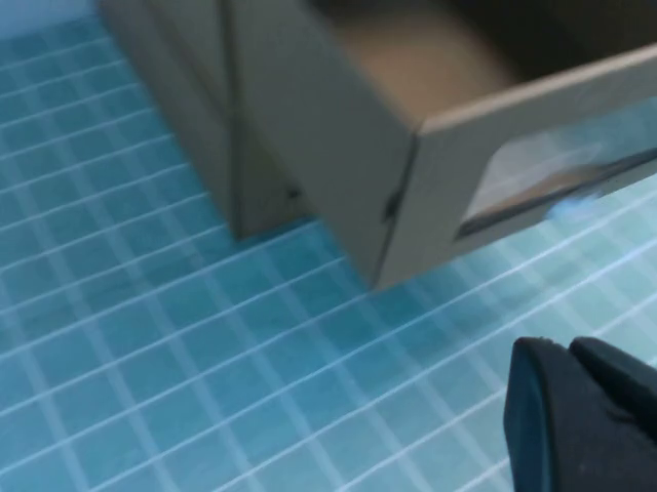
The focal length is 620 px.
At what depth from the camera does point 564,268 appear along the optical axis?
21.28 inches

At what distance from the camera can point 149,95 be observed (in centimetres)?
62.5

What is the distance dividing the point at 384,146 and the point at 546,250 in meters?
0.326

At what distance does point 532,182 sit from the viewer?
368mm

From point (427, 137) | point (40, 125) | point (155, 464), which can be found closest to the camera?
point (427, 137)

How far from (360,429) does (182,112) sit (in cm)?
29.1

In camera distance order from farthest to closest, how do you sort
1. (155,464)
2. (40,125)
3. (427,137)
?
(40,125) → (155,464) → (427,137)

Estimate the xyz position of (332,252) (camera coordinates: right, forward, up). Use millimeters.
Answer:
(2, 533, -1)

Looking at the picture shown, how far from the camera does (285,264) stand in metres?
0.522

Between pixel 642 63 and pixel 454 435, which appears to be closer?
pixel 642 63

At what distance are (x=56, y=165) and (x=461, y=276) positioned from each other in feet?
1.227

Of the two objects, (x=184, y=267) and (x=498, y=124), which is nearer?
(x=498, y=124)

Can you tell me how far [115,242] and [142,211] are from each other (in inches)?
1.49

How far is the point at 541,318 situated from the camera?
1.669ft

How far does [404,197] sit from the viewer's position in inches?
11.20

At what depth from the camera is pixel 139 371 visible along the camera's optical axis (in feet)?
1.501

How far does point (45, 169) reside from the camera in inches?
22.31

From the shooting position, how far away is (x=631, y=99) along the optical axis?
32.0cm

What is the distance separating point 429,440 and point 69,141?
0.419 meters

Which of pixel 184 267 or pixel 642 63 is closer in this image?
pixel 642 63

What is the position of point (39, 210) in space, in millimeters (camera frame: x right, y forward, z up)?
(-249, 539, 36)

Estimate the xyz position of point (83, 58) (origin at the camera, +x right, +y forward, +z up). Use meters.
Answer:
(-0.257, 0.657, 0.202)

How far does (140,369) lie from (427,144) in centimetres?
29.7
